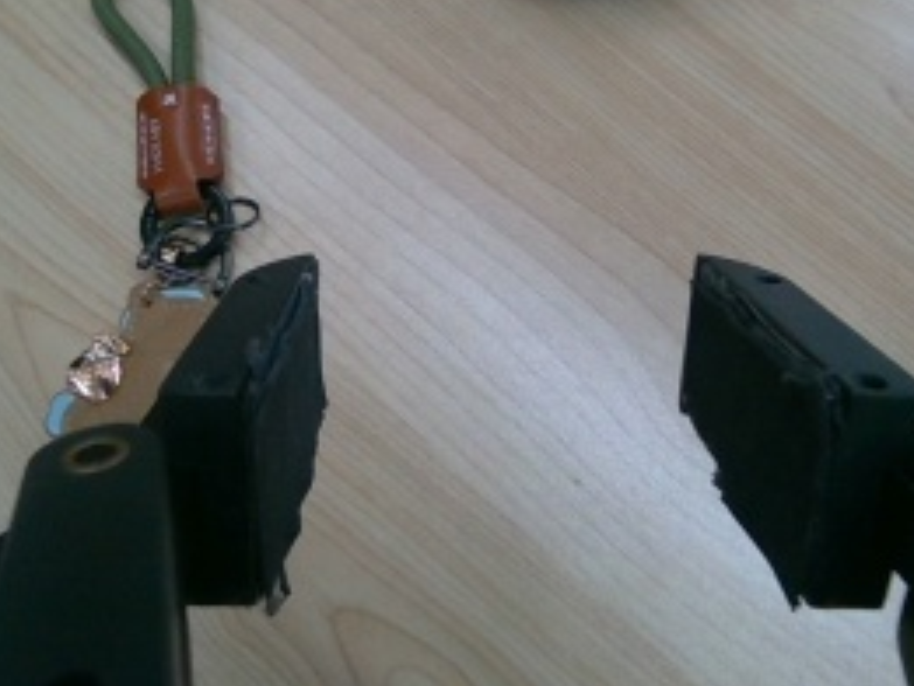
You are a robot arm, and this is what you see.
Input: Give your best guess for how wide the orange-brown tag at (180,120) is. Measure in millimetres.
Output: Just about 25 mm.
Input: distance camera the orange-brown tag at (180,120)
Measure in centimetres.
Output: Estimated at 22.9 cm.
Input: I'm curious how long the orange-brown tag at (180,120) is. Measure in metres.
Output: close to 0.041 m
